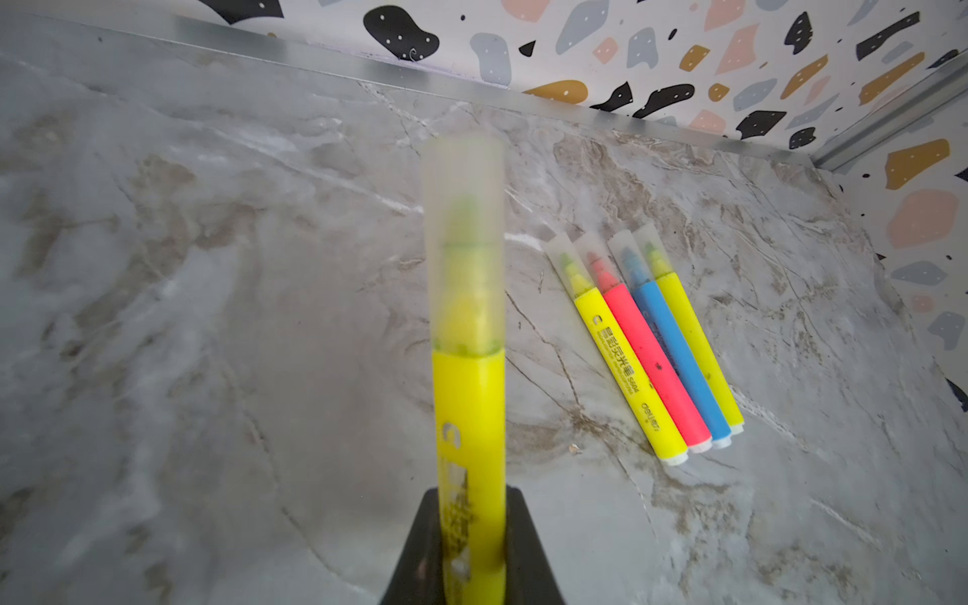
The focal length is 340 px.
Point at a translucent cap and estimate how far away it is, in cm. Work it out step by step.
Position in the image: (559, 248)
Opposite edges: (554, 238), (583, 293)
Span in the image = √((583 - 554)² + (293 - 238)²) = 62 px
Real span ≈ 3.6 cm
Depth = focal length · real span / span in the image = 340 · 3.6 / 62 = 19.7 cm
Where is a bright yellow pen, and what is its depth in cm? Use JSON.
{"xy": [647, 236], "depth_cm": 23.4}
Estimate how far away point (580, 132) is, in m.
0.261
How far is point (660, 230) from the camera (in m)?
0.258
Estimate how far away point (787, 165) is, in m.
0.380
